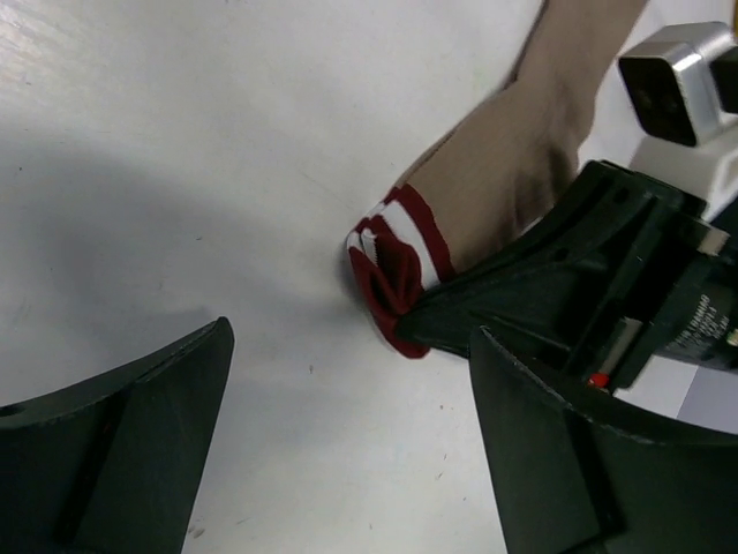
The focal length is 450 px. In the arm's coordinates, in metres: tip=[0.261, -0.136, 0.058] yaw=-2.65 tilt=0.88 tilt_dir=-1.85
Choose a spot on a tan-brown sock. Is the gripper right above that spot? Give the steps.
Tan-brown sock: pixel (507, 151)
Going straight down, the gripper lands at: (277, 295)
Offset right in the image ≈ 0.137 m
Offset up in the image ≈ 0.056 m
Image right, in the arm's axes = (cos(yaw), sin(yaw)) = (cos(-2.65), sin(-2.65)) = (-0.882, -0.472)
Image up, in the arm's axes = (-sin(yaw), cos(yaw)) = (0.472, -0.882)
Move = offset right * image right + offset up * image up = 0.137 * (-0.882, -0.472) + 0.056 * (0.472, -0.882) = (-0.094, -0.114) m
Goal = tip + move = (0.261, -0.136) + (-0.094, -0.114) = (0.167, -0.250) m
Distance to move = sqrt((-0.094)^2 + (-0.114)^2) = 0.148 m
Lined up (within 0.02 m)? 0.148 >= 0.02, so no
